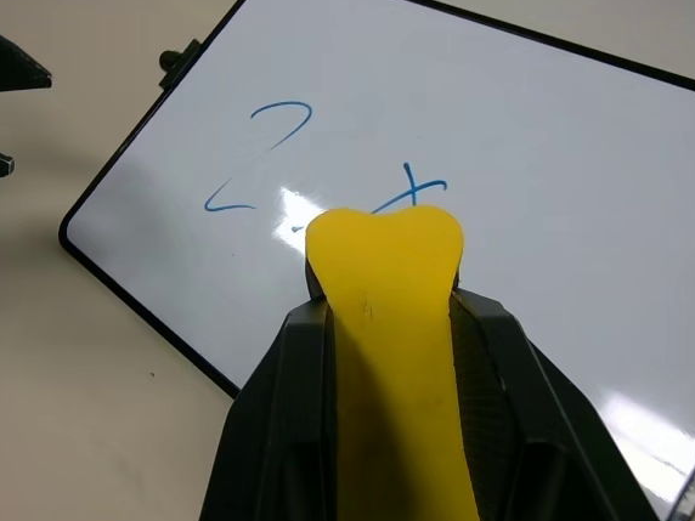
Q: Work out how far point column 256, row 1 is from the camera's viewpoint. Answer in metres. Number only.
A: 0.262
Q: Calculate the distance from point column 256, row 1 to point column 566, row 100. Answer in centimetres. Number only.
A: 17.2
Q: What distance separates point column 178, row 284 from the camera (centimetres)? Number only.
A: 21.6
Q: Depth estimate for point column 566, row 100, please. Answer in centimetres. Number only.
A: 19.9
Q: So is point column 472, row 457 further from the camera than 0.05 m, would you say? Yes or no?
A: Yes.
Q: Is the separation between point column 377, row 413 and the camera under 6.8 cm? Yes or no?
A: No.
